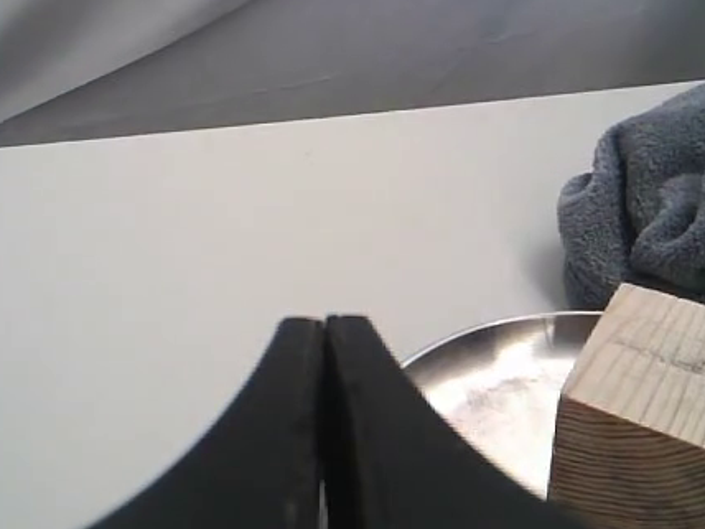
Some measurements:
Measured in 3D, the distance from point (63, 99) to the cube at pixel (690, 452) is one thousand twenty-eight millimetres.
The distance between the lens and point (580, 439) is two hundred eighty millimetres.
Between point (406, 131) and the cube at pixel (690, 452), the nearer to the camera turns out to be the cube at pixel (690, 452).
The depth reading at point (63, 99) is one thousand one hundred eight millimetres.
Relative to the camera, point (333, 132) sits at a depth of six hundred seventy millimetres.
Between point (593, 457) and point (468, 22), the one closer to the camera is point (593, 457).
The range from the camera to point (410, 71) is one thousand two hundred forty-three millimetres.
